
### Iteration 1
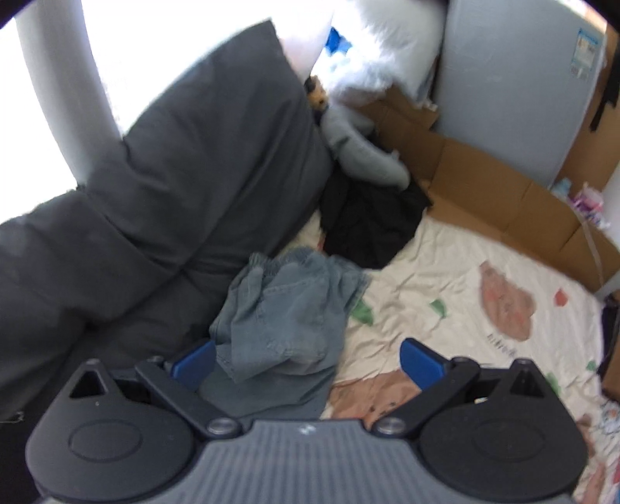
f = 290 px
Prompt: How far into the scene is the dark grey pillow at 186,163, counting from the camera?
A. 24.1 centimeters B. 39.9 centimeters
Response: B


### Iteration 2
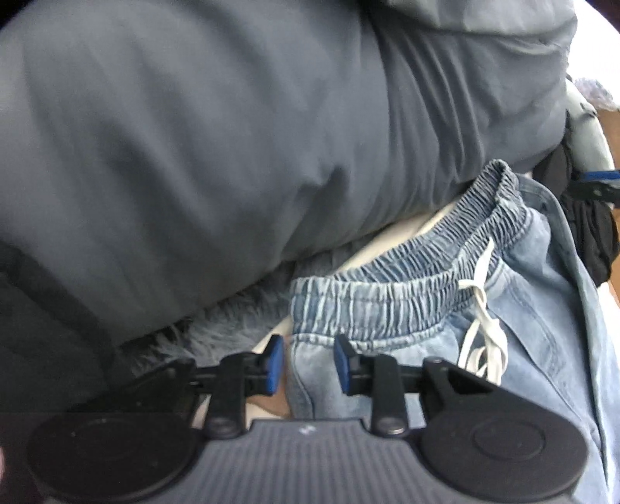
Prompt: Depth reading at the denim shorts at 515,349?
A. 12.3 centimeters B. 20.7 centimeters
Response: B

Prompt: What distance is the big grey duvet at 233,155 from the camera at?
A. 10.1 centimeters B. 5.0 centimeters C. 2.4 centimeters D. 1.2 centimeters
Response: A

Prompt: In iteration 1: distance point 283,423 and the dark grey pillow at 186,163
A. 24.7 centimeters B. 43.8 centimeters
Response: B

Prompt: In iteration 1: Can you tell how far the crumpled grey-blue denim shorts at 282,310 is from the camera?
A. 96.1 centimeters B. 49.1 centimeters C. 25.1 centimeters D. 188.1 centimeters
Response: B

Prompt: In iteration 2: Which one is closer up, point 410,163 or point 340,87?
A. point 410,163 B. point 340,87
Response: B

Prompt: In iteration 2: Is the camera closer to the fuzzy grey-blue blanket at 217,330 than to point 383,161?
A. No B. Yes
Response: A

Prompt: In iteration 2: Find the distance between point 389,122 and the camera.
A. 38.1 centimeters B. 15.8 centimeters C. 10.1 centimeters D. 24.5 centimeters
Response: B

